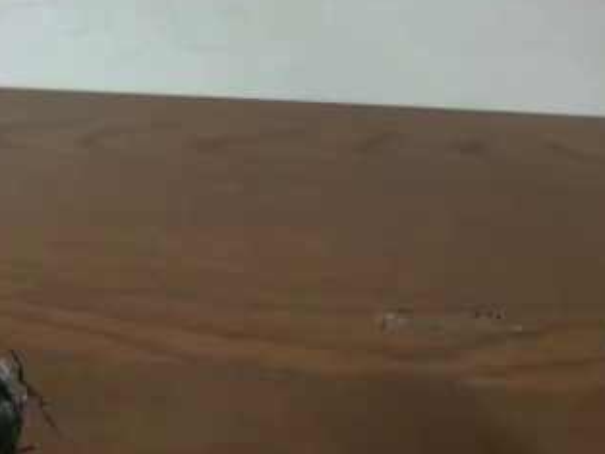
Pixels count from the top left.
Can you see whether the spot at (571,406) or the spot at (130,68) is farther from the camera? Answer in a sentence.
In terms of distance to the camera, between the spot at (571,406) and the spot at (130,68) the larger belongs to the spot at (130,68).
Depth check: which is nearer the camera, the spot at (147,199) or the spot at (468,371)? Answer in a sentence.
The spot at (147,199) and the spot at (468,371) differ in depth, and the closer of them is the spot at (468,371).
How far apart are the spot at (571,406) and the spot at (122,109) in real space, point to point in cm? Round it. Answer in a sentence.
Taking depth into account, the spot at (571,406) and the spot at (122,109) are 46 cm apart.
